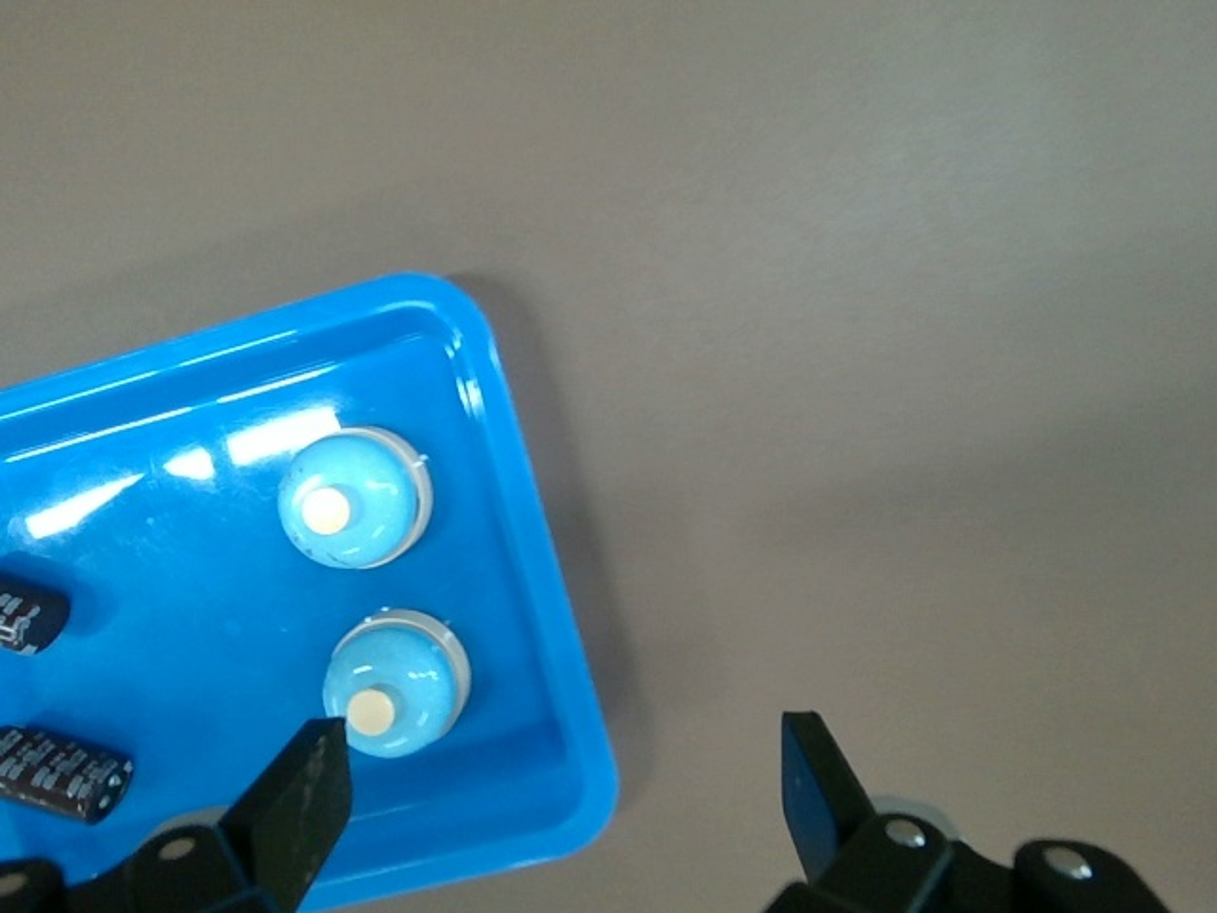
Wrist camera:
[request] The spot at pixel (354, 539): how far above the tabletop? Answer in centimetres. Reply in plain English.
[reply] Relative to the tabletop, the height of the spot at pixel (354, 539) is 3.9cm.
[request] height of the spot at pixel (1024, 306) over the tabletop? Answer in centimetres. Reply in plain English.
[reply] The spot at pixel (1024, 306) is 0.0cm above the tabletop.
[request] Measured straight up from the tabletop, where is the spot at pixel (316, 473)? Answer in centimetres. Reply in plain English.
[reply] Measured up from the tabletop, the spot at pixel (316, 473) is at 3.9cm.
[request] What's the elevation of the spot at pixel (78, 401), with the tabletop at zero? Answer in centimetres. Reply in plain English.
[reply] Relative to the tabletop, the height of the spot at pixel (78, 401) is 3.0cm.
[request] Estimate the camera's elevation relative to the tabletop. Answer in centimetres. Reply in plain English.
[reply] The camera is 33.2cm above the tabletop.
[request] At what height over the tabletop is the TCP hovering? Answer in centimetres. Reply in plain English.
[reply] The fingertips are 17.6cm off the tabletop.
